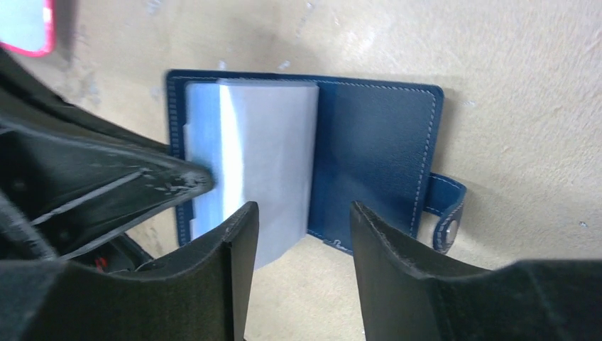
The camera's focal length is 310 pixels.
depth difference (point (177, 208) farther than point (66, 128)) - 4 cm.
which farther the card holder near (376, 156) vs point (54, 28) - Point (54, 28).
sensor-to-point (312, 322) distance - 23 cm.
